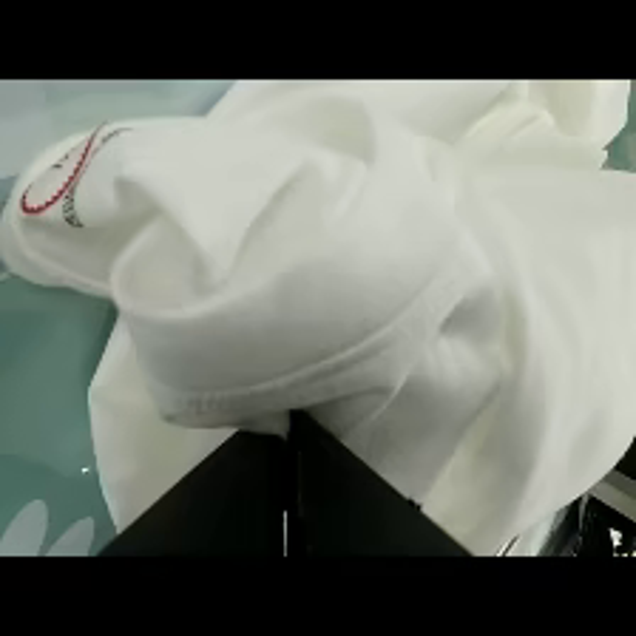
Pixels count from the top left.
Taking depth into account, the surface at <100, 310> and the surface at <32, 126> are 51 millimetres apart.
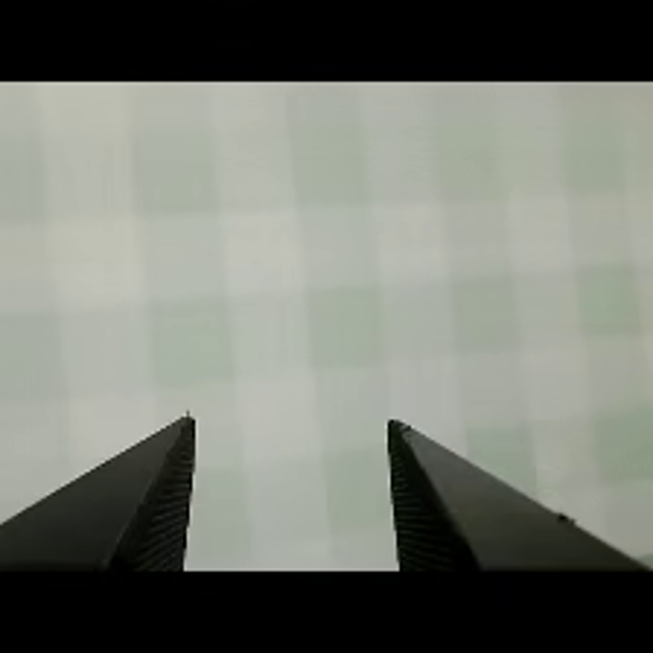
Taking depth into account, the surface at <115, 281> and the surface at <199, 266> are 40 millimetres apart.
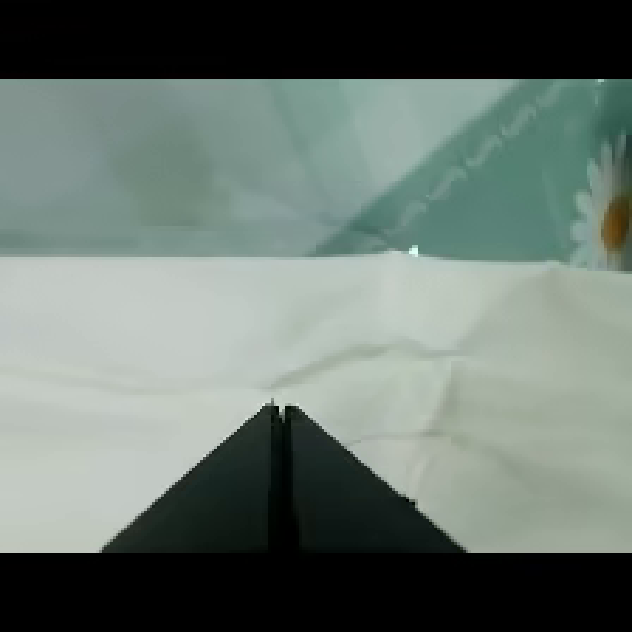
Taking depth into account, the surface at <235, 356> and the surface at <574, 198> are 255 millimetres apart.
